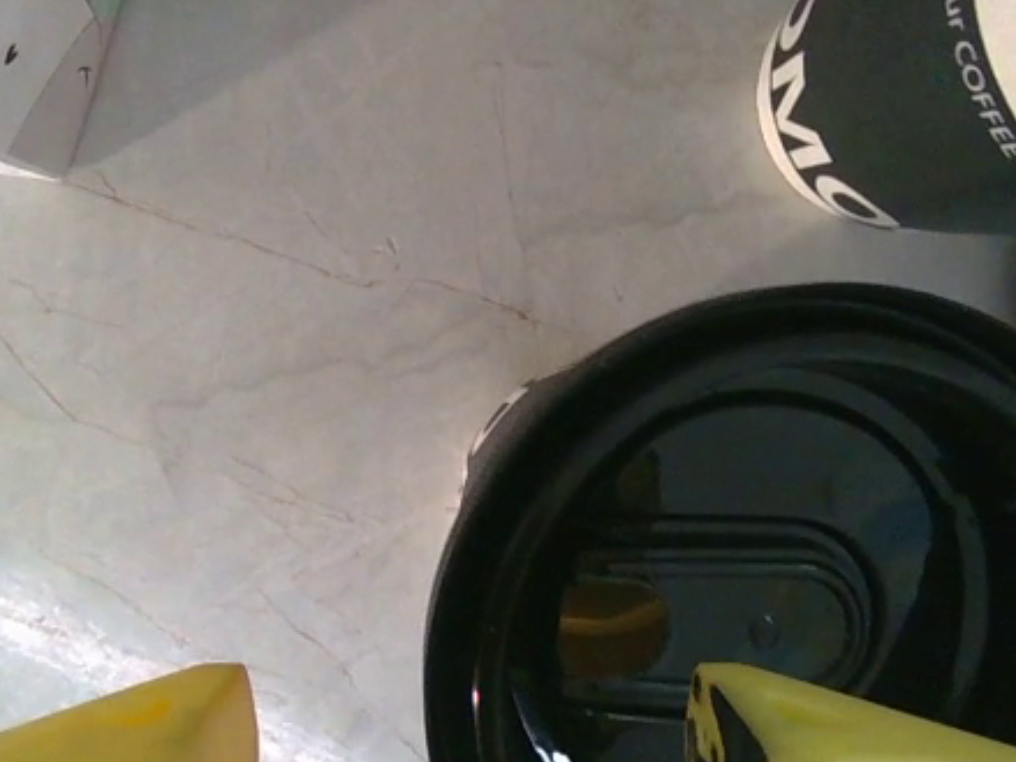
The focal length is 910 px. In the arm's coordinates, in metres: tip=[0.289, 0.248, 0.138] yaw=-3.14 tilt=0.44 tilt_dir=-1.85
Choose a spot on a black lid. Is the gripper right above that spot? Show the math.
Black lid: at (806, 601)
Spot straight below the gripper: (461, 680)
Gap right in the image ≈ 0.046 m
Gap up in the image ≈ 0.004 m
Image right, in the arm's axes = (cos(yaw), sin(yaw)) = (cos(-3.14), sin(-3.14)) = (-1.000, -0.002)
Image up, in the arm's axes = (-sin(yaw), cos(yaw)) = (0.002, -1.000)
Move = gap right · image right + gap up · image up = 0.046 · (-1.000, -0.002) + 0.004 · (0.002, -1.000) = (-0.046, -0.004) m
Target = tip + move = (0.289, 0.248) + (-0.046, -0.004) = (0.243, 0.244) m
Length of the move = √((-0.046)² + (-0.004)²) = 0.046 m
Lined up (within 0.02 m)? 0.046 ≥ 0.02, so no
